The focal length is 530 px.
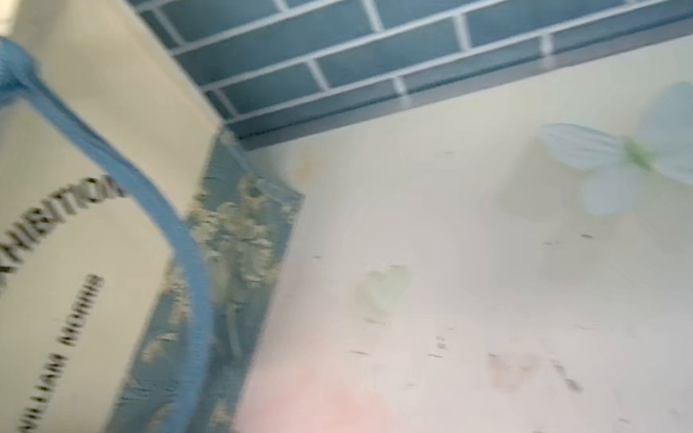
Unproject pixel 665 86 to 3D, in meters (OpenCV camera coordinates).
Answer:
(0.233, -0.087, 0.387)

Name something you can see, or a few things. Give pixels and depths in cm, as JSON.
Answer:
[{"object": "blue handle", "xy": [198, 335], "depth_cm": 29.4}]

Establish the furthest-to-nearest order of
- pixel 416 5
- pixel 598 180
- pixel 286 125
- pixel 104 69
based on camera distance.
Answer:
pixel 286 125 > pixel 416 5 > pixel 598 180 > pixel 104 69

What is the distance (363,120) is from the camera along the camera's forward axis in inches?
18.92

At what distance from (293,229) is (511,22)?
233mm

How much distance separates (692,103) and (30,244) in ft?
1.375

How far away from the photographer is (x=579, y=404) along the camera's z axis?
292 mm

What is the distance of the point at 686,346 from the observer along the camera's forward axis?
289 millimetres

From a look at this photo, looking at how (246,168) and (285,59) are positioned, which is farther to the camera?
(285,59)

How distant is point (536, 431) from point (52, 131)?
0.965 feet

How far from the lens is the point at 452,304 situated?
0.355 meters

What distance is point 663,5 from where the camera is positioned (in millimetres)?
407

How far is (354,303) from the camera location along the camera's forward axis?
383mm

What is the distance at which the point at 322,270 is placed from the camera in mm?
409

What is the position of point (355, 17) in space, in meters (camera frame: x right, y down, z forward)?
(0.009, -0.149, 0.442)

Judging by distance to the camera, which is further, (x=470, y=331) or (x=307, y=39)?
(x=307, y=39)

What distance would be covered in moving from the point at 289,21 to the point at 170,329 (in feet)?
0.825

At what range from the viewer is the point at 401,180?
1.398 feet
